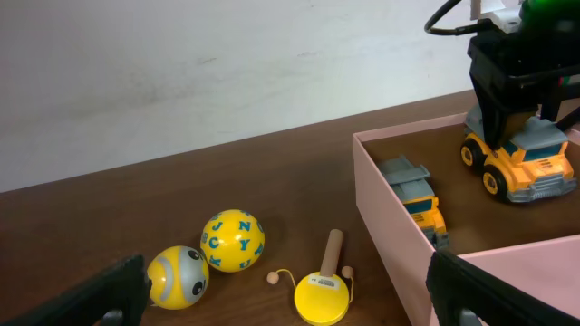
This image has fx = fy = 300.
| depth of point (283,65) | 56.3 centimetres |
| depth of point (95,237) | 40.5 centimetres |
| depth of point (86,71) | 50.5 centimetres |
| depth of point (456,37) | 60.1 centimetres |
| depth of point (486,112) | 25.6 centimetres |
